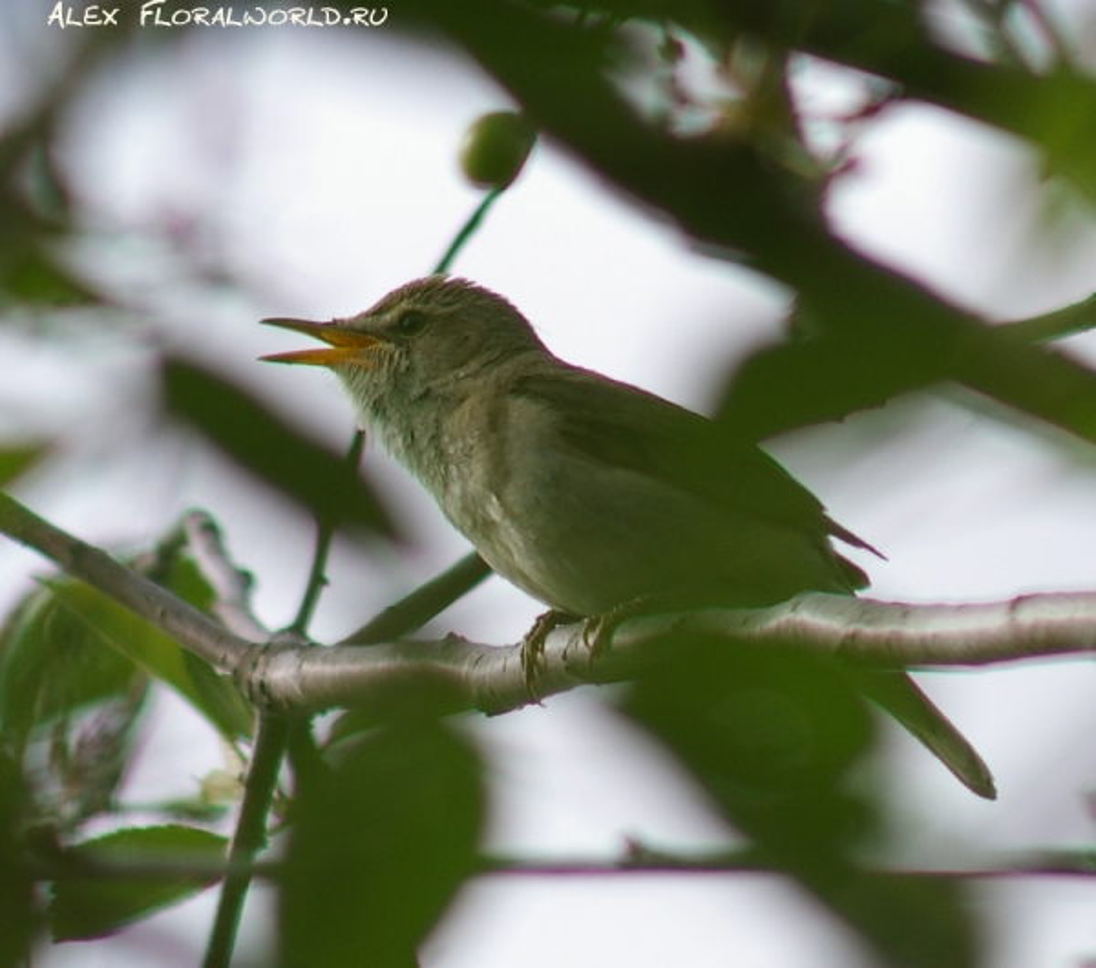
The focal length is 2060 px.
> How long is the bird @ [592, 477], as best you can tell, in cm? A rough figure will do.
13 cm.
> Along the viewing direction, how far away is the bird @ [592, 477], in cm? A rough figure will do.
31 cm.
